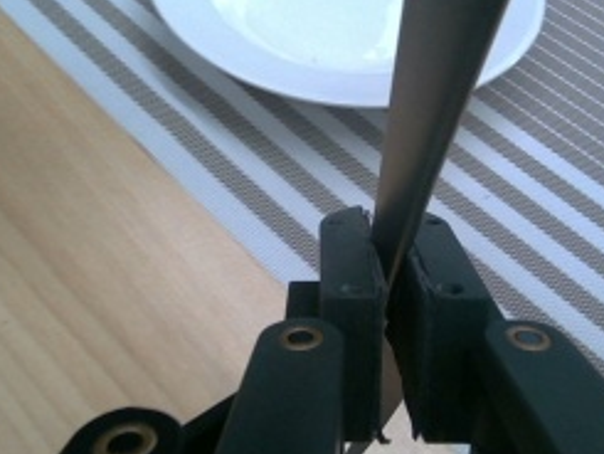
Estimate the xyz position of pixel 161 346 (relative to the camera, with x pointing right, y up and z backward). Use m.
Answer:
(-0.054, -0.046, -0.212)

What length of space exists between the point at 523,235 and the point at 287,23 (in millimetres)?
169

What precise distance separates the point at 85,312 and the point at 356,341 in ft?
0.562

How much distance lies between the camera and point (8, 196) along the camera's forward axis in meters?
0.244

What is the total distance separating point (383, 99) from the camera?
23.2cm

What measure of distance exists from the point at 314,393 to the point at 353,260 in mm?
28

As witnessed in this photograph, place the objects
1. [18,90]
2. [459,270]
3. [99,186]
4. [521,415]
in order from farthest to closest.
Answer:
[18,90], [99,186], [459,270], [521,415]

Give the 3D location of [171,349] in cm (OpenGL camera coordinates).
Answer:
(-5.0, -4.7, -21.1)

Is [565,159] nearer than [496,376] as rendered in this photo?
No

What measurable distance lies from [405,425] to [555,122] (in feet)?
0.589

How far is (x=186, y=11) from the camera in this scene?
26.0cm

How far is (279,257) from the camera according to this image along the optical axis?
0.760 ft

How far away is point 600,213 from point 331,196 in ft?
0.424

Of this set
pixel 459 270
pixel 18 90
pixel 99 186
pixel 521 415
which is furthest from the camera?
pixel 18 90

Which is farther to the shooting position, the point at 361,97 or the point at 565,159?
the point at 565,159

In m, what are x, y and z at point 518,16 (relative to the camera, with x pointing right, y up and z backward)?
(0.112, 0.109, -0.268)

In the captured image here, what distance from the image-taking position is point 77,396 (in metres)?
0.202

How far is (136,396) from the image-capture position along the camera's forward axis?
20.2 centimetres

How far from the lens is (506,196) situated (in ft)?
0.825

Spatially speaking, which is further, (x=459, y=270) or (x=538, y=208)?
(x=538, y=208)

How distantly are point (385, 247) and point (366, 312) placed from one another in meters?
0.015

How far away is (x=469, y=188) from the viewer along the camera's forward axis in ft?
0.830

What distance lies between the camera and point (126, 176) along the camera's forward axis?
9.88 inches
